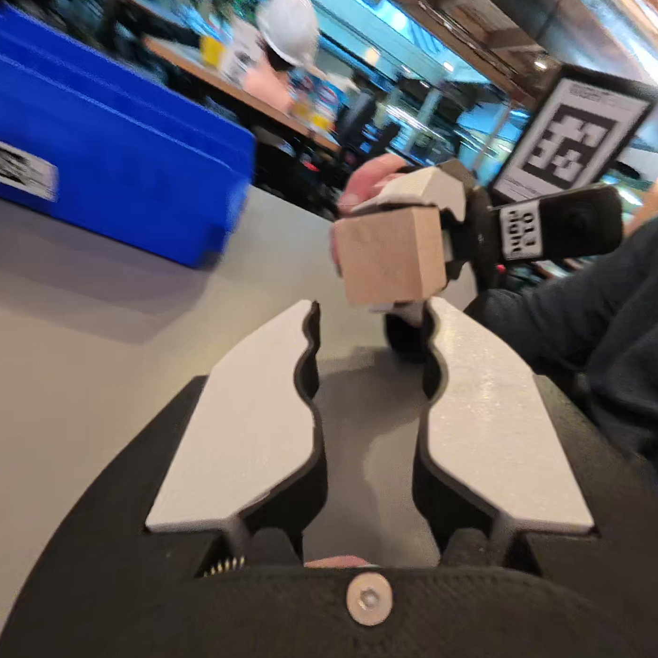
The distance from the camera to the grey bench at column 42, row 372 is 0.217 m.
The distance from the camera to point column 521, row 502 is 0.060 m.
The distance from the camera to point column 67, row 279 is 0.286 m.
